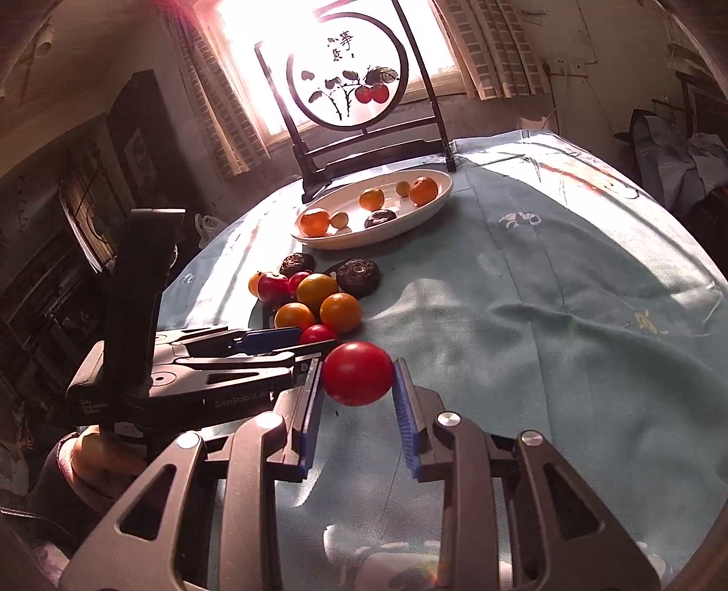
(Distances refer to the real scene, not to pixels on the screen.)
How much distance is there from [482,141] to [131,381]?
78.8 cm

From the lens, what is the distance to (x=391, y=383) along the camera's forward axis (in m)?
0.116

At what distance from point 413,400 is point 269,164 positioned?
152.3cm

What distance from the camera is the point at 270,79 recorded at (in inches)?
19.66

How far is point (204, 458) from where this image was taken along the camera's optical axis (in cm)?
6.2

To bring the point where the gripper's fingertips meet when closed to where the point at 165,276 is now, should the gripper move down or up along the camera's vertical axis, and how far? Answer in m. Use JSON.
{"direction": "up", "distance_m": 0.045}

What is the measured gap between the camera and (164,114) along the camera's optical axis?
1166 millimetres

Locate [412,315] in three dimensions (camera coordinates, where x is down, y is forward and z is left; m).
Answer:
(0.015, 0.225, -0.042)

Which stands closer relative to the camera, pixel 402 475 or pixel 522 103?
pixel 402 475

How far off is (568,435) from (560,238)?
0.188m

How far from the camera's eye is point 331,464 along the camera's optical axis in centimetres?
14.9

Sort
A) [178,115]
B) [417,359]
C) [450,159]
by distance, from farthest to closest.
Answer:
[178,115], [450,159], [417,359]

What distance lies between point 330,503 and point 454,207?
1.179ft

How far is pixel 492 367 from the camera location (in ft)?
0.537

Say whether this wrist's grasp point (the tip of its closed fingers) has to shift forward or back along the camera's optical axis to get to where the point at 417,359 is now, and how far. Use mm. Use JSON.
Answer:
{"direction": "forward", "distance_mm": 65}

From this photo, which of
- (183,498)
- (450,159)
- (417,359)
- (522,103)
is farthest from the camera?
(522,103)

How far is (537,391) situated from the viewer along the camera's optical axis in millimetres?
136

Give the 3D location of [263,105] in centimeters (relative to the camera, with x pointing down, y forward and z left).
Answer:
(-97.6, 112.8, 49.5)

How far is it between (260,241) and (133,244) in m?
0.448

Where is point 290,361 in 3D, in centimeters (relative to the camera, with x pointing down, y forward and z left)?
(3.7, 15.5, 4.0)

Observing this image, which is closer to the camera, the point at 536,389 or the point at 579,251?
the point at 536,389

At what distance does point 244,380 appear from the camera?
116mm

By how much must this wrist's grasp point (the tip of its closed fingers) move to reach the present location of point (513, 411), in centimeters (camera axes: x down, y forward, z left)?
(2.9, 0.5, -8.7)

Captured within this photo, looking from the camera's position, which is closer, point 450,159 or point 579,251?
point 579,251

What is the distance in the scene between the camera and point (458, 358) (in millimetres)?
179

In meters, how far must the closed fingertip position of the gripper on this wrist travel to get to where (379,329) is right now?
0.106

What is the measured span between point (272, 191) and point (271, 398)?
1506mm
